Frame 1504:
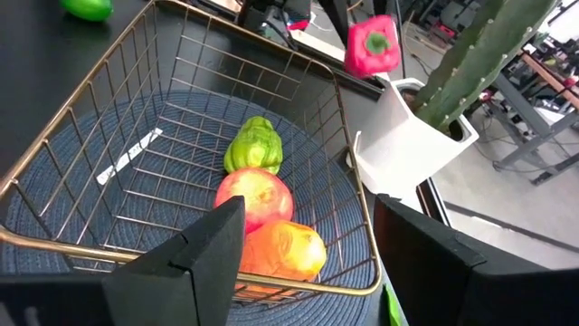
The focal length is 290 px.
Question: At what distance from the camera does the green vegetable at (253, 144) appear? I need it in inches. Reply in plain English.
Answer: The green vegetable at (253, 144) lies at roughly 12.4 inches from the camera.

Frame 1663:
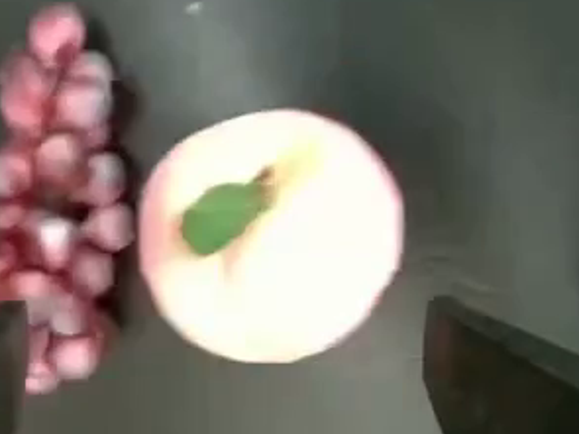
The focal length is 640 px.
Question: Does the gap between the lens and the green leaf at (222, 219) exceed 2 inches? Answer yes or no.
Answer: Yes.

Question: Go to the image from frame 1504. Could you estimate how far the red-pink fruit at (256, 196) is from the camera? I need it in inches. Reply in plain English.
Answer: The red-pink fruit at (256, 196) has a depth from the camera of 10.4 inches.

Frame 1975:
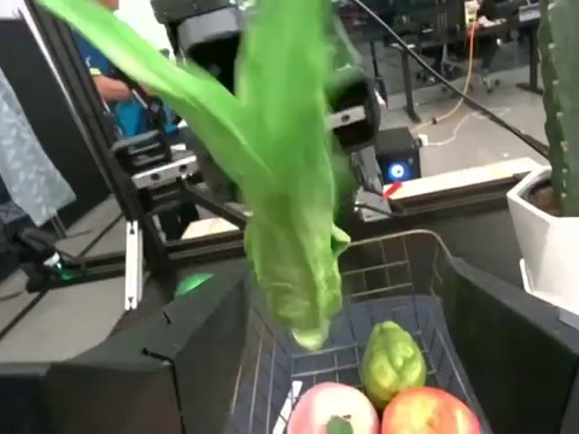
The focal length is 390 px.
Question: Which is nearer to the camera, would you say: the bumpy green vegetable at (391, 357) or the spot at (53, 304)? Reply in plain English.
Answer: Between the spot at (53, 304) and the bumpy green vegetable at (391, 357), the nearer to the camera turns out to be the bumpy green vegetable at (391, 357).

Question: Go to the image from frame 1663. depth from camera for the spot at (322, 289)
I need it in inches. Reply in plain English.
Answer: Seen from the camera, the spot at (322, 289) lies at a depth of 6.5 inches.

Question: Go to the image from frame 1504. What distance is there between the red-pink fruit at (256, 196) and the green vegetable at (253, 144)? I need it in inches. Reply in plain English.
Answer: The Euclidean distance from the red-pink fruit at (256, 196) to the green vegetable at (253, 144) measures 2.8 inches.

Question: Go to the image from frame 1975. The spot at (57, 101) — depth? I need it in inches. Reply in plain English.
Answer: The spot at (57, 101) appears at a camera distance of 128.9 inches.

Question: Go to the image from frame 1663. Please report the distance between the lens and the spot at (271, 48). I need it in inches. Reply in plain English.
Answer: The spot at (271, 48) sits 8.8 inches from the camera.

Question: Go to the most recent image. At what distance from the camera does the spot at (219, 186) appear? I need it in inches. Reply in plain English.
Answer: The depth of the spot at (219, 186) is 10.4 inches.

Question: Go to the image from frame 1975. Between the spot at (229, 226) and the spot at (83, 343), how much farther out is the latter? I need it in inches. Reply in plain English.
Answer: Along the viewing axis, the spot at (83, 343) lies beyond the spot at (229, 226) by 48.7 inches.

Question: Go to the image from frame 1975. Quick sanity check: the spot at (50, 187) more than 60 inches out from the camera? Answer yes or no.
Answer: Yes.

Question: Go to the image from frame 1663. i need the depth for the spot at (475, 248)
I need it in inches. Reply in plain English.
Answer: Relative to the camera, the spot at (475, 248) sits at a depth of 9.1 inches.

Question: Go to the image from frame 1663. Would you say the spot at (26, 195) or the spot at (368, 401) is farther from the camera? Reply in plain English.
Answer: Between the spot at (368, 401) and the spot at (26, 195), the one that lies farther from the camera is the spot at (368, 401).

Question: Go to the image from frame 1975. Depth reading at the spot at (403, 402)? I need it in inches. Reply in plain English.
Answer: The camera sees the spot at (403, 402) at a depth of 11.7 inches.

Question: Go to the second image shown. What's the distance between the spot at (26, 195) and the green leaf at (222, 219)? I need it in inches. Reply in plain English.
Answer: The distance separating the spot at (26, 195) and the green leaf at (222, 219) is roughly 3.4 inches.

